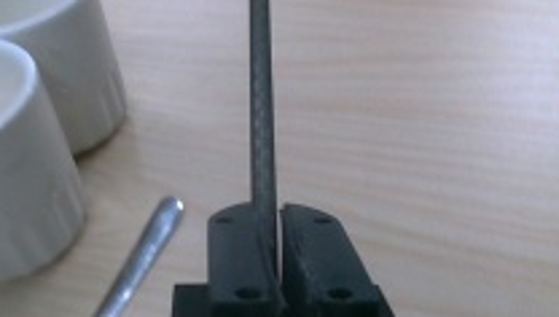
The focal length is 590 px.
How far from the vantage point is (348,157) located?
24.9 centimetres

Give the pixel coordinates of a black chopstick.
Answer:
(262, 71)

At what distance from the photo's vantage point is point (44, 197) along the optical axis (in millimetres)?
195

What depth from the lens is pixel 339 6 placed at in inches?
13.09

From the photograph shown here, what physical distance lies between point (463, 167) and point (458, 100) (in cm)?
4.2

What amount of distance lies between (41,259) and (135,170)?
0.194 feet

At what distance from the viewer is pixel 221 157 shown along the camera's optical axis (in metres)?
0.253

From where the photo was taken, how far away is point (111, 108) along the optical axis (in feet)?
0.843

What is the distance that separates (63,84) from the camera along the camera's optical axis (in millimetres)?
227

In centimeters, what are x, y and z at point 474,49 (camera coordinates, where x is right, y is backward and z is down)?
(9.2, -29.7, -5.1)

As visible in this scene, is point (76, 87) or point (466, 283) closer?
point (466, 283)

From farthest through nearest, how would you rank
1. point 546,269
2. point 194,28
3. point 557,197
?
1. point 194,28
2. point 557,197
3. point 546,269

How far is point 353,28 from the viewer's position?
0.317 metres

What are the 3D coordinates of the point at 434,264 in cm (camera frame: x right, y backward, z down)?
(5.4, -21.0, 3.8)

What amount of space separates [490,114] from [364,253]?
0.094 m

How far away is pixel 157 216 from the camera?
0.753ft

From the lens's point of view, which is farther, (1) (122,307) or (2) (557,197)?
(2) (557,197)
